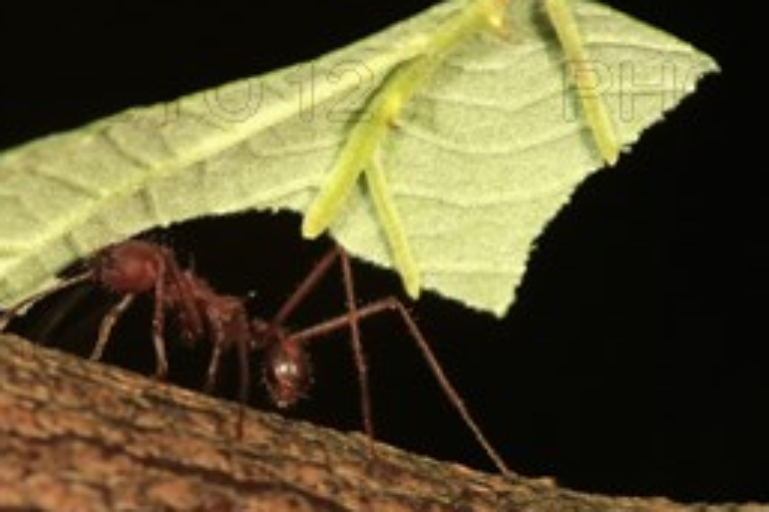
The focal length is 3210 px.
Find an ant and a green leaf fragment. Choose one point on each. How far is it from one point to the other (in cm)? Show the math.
Ant: pixel (240, 324), depth ≈ 9.7 cm
Green leaf fragment: pixel (330, 151), depth ≈ 8.0 cm
Difference across the image ≈ 0.6 cm
Depth difference = 9.7 - 8.0 = 1.7 cm
Total distance = √(difference across the image² + depth difference²) = √(0.6² + 1.7²) = 1.8 cm
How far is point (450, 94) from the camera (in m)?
0.080
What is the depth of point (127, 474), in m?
0.070
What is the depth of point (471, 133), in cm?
8.1
